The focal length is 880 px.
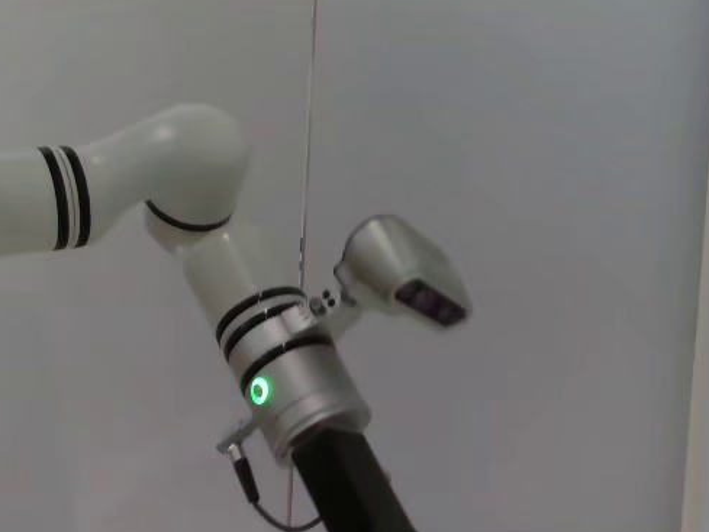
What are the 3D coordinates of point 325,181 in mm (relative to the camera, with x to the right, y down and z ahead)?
(-25, -73, 764)

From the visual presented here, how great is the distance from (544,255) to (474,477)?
21.3 centimetres

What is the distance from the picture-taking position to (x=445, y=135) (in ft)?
2.55

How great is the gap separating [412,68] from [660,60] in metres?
0.23

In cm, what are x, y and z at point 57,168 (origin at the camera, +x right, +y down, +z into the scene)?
(-15.1, -4.9, 45.4)

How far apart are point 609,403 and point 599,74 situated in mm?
303

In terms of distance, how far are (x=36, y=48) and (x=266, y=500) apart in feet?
1.39

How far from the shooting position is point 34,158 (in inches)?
17.73

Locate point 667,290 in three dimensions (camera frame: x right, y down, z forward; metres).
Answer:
(0.292, 0.023, 0.815)

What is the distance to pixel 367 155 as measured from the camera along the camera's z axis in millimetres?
768

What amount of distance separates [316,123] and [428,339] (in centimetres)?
21.5

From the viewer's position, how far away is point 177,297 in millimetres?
745

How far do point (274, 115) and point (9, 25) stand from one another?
0.22 m

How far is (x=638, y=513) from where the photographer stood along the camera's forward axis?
2.696 ft

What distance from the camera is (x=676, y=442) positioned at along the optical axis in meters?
0.82

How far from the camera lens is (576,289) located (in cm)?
80.4

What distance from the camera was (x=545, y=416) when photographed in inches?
31.76

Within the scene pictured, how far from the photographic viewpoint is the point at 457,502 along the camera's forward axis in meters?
0.80
